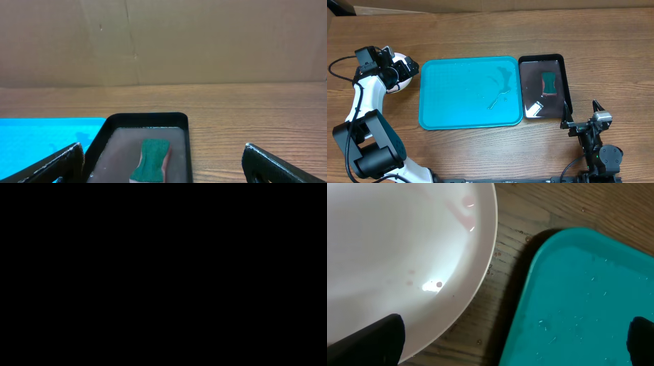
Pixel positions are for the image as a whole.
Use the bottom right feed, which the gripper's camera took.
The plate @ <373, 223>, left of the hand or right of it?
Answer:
Left, I think.
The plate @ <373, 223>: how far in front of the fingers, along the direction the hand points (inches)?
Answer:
Roughly 3 in ahead of the tips.
